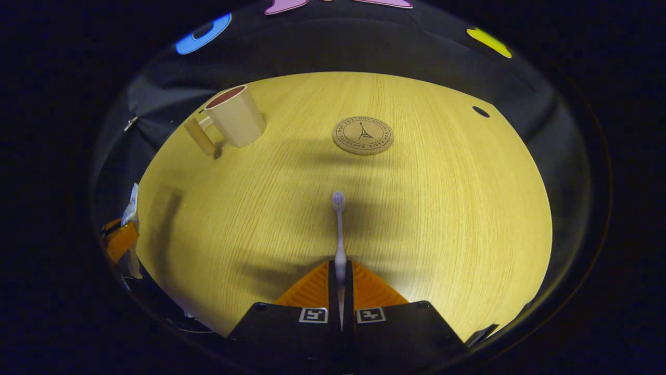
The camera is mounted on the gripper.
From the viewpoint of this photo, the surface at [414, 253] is 151 millimetres away.
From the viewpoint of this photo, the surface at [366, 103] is 287 millimetres away.
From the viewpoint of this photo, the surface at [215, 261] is 162 millimetres away.
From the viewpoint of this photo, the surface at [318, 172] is 212 millimetres away.
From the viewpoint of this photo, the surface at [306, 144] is 241 millimetres away.
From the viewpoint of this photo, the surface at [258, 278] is 151 millimetres away.
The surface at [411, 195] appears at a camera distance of 184 millimetres.
